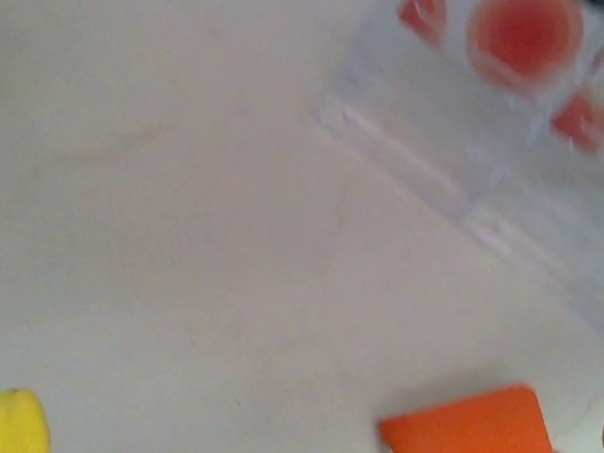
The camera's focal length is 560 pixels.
The spot at pixel (77,94) and the credit cards @ (567,22) sit about 10 inches from each other.
Ranking the spot at pixel (204,171) and the spot at pixel (148,402) by depth, the farther comes out as the spot at pixel (204,171).
Seen from the camera, the credit cards @ (567,22) lies at a depth of 10 inches.
The distance from the camera to the spot at pixel (514,318) is 11 inches.
The vector from the spot at pixel (382,54) to the spot at pixel (577,130) has a length of 4 inches.
Measured point to point, the spot at pixel (148,402) and the spot at pixel (514,318) are 7 inches apart.
